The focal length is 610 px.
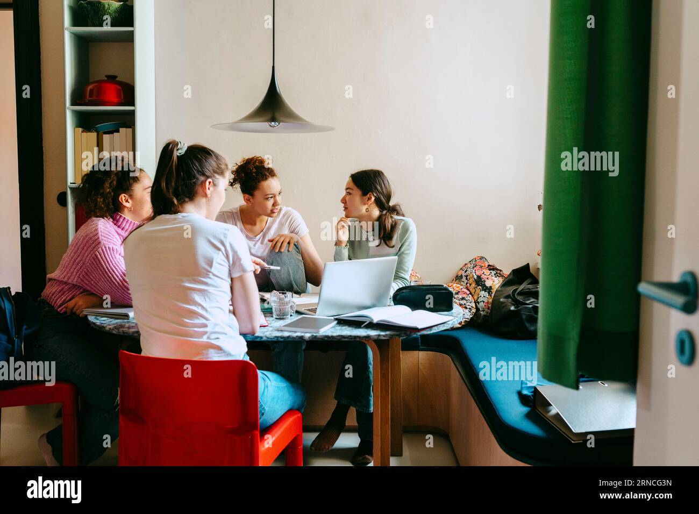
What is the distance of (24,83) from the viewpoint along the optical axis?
12.3 feet

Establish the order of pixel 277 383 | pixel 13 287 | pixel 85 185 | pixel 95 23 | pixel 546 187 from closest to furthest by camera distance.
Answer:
1. pixel 546 187
2. pixel 277 383
3. pixel 85 185
4. pixel 95 23
5. pixel 13 287

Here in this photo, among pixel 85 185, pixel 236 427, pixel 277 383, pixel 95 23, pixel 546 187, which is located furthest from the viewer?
pixel 95 23

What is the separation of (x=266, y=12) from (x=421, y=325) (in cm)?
259

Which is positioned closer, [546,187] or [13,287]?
[546,187]

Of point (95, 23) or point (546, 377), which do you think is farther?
point (95, 23)

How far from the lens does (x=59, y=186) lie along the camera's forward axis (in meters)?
3.84

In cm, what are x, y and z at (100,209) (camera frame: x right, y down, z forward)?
(-103, -20, 252)

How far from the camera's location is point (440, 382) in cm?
305

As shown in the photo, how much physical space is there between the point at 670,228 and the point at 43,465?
2.53 m

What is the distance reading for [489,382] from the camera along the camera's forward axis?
2.29 metres

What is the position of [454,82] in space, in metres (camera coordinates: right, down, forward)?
(0.65, -1.08, 3.77)

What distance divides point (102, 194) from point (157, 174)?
2.45 feet

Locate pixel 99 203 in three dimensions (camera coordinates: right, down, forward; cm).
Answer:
(-104, -22, 252)

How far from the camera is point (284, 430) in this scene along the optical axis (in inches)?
74.4

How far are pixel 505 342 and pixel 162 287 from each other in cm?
171

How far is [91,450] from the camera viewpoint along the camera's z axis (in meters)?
2.31

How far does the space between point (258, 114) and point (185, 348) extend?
129cm

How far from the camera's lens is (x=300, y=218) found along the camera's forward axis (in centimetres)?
319

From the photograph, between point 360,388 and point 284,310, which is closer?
point 284,310

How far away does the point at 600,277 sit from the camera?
0.99 m

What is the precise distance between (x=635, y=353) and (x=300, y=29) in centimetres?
333

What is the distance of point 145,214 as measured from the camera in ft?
8.82
